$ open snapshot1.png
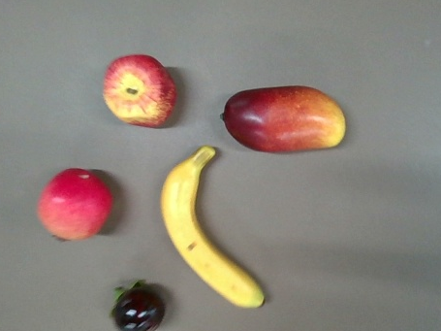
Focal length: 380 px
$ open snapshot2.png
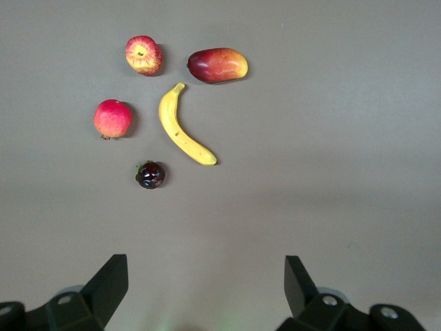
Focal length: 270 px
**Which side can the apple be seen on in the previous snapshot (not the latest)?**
Left.

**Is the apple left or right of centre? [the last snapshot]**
Left.

